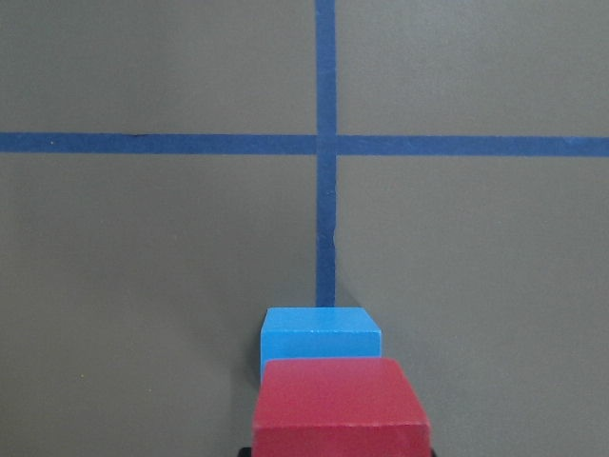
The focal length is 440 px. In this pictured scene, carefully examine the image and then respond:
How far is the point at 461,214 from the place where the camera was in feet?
0.74

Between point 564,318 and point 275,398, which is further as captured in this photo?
point 564,318

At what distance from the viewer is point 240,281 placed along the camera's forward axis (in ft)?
0.73

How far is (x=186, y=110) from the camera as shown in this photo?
0.22m

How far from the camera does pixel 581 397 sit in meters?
0.23

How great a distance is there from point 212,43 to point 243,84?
2.5 cm

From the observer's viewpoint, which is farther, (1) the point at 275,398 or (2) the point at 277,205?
(2) the point at 277,205

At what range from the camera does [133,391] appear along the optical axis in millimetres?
224

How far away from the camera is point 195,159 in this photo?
0.22 metres

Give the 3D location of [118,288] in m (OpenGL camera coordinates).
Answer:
(-0.094, -0.030, -0.223)

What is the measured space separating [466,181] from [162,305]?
16.7 cm

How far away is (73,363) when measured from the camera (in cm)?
22.3

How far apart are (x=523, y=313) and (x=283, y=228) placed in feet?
0.43

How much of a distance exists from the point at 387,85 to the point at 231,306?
0.449ft

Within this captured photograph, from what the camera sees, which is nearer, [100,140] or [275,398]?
[275,398]

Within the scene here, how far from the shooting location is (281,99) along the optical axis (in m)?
0.22

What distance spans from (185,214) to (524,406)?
0.20 meters

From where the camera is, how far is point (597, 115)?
225 millimetres

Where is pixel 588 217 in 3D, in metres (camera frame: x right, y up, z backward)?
(0.146, 0.007, -0.227)

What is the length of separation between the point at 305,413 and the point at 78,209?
0.16 meters

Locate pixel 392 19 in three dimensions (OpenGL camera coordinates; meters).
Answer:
(0.044, 0.106, -0.222)
